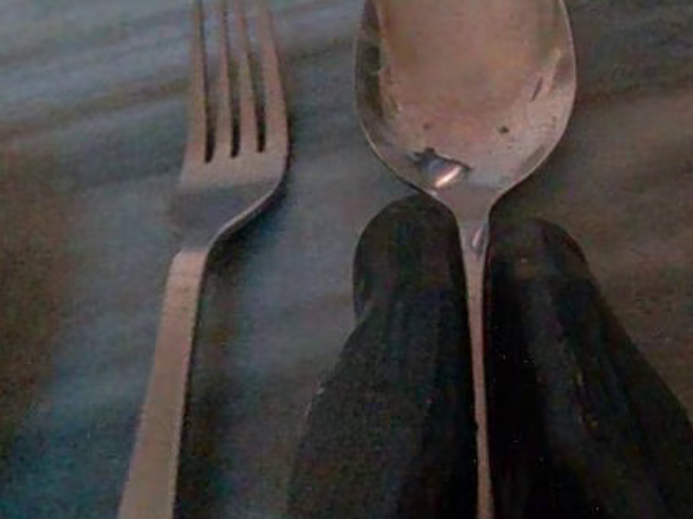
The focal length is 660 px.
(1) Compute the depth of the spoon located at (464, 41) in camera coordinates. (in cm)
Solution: 11.5 centimetres.
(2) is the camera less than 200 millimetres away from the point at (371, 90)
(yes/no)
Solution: Yes.
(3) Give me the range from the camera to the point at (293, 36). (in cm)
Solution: 15.2 centimetres.
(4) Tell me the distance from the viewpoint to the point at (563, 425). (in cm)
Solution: 6.1 centimetres.
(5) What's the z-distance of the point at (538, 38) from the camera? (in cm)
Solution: 11.5 centimetres.
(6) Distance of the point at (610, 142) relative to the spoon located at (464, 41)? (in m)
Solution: 0.032 metres.
